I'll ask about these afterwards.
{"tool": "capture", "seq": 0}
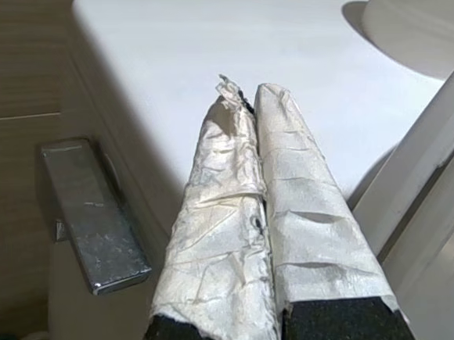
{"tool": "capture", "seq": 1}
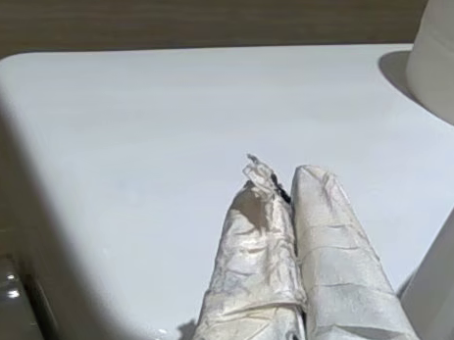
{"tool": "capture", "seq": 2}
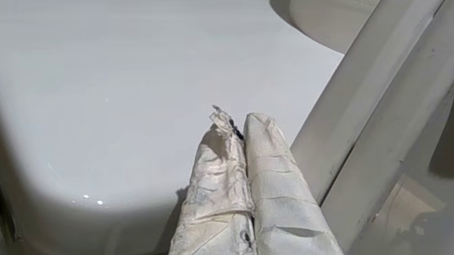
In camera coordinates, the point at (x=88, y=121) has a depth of fourteen centimetres.
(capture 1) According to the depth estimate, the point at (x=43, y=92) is twenty-two centimetres from the camera.
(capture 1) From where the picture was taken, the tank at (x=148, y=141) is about twenty centimetres away.
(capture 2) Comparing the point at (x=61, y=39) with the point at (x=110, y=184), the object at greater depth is the point at (x=61, y=39).
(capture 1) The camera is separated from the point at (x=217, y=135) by twenty-one centimetres.
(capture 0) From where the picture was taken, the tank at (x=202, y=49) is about twenty-five centimetres away.
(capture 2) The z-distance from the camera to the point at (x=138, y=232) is twelve centimetres.
